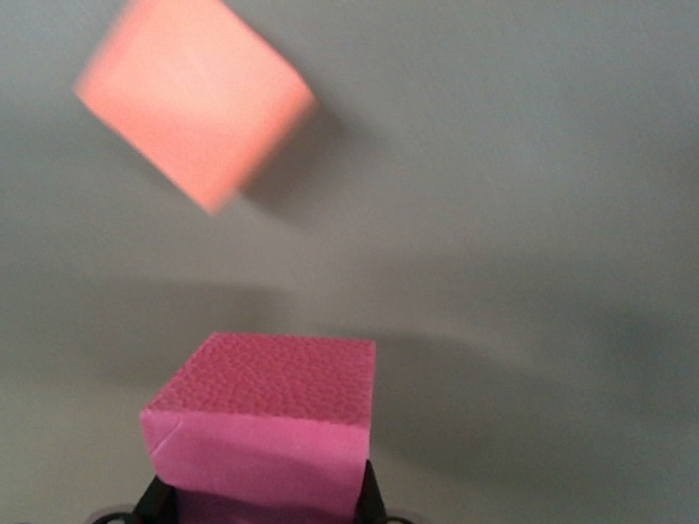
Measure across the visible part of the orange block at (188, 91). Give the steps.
Real size ≈ 5.8 cm
Edge pixels: (138, 149), (247, 25)
Size in the image = √((247 - 138)² + (149 - 25)²) = 165 px
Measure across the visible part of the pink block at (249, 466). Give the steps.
Real size ≈ 5.4 cm
Edge pixels: (152, 459), (362, 475)
Size in the image = √((362 - 152)² + (475 - 459)²) = 211 px
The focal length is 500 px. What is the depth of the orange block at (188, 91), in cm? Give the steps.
Depth = focal length × real size / size in the image = 500 × 5.8 / 165 = 17.6 cm
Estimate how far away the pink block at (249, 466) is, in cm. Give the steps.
Depth = focal length × real size / size in the image = 500 × 5.4 / 211 = 12.8 cm
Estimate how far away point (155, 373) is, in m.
0.285
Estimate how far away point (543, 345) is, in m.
0.263
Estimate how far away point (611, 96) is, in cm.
22.1
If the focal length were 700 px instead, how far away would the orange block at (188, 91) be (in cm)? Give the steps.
Depth = focal length × real size / size in the image = 700 × 5.8 / 165 = 24.6 cm
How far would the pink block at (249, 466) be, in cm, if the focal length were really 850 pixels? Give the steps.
Depth = focal length × real size / size in the image = 850 × 5.4 / 211 = 21.8 cm
